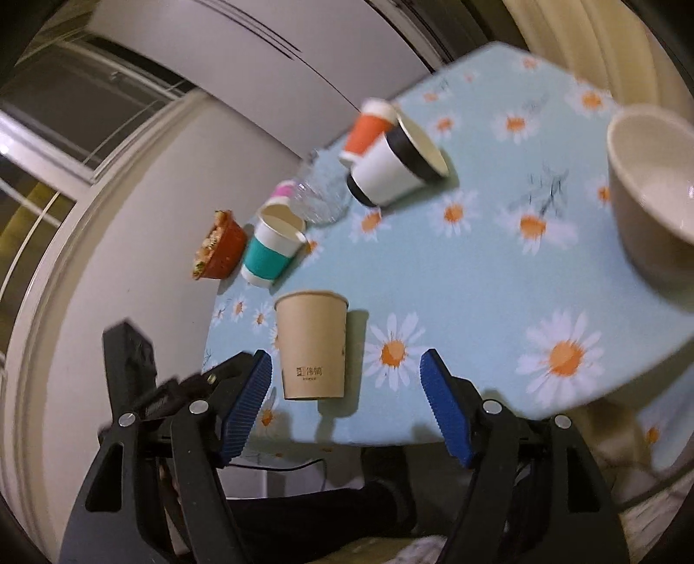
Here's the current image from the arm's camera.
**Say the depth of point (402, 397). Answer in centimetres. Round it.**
19 cm

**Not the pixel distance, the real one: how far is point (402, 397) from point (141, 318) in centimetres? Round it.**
80 cm

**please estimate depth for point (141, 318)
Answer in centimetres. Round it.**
63 cm

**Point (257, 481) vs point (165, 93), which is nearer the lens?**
point (257, 481)

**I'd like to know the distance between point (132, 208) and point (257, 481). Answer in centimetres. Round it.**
106 cm

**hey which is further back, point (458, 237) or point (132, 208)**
point (132, 208)

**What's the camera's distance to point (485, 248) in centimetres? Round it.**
19 cm

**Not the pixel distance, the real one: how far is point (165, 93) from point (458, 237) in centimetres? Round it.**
166 cm

